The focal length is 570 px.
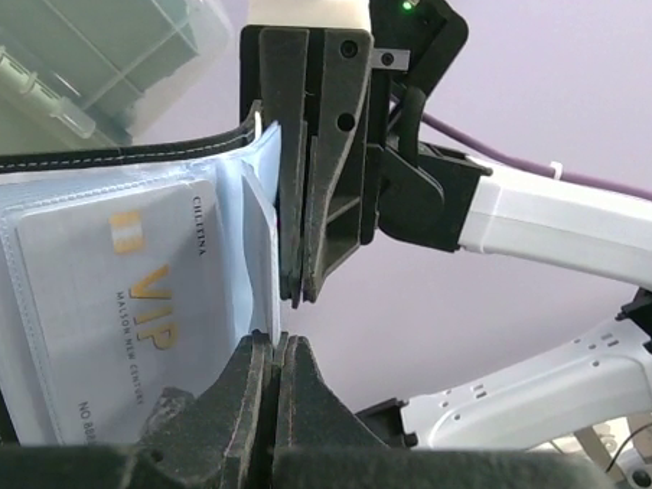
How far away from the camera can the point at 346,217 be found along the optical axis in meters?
0.276

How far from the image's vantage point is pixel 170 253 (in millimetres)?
161

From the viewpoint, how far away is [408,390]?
79.2 cm

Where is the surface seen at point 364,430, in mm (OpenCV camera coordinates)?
(6, 28, 84)

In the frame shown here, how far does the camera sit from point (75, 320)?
15.1cm

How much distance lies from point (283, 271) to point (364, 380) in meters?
0.605

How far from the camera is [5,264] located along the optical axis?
0.458ft

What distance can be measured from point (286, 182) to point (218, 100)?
487 mm

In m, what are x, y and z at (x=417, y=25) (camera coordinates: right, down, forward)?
(0.052, -0.124, 0.329)

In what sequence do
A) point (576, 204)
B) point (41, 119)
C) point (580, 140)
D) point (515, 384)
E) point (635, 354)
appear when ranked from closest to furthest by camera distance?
1. point (41, 119)
2. point (576, 204)
3. point (635, 354)
4. point (515, 384)
5. point (580, 140)

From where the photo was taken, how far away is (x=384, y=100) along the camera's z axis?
0.285 metres

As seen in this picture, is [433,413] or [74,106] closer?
[74,106]

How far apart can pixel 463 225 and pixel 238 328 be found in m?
0.221

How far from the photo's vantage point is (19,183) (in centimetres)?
14.4

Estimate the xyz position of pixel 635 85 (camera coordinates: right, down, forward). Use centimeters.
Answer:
(34.0, -17.4, 64.2)

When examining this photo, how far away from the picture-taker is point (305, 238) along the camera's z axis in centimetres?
22.3

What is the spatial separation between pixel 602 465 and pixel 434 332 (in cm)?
32.5

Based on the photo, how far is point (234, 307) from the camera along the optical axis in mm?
172

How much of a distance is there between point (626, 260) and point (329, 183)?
0.243m

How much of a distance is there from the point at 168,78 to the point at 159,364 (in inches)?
9.30

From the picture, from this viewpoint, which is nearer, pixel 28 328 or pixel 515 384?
pixel 28 328

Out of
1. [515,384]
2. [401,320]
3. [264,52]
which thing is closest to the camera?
[264,52]

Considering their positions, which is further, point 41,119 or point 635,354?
point 635,354
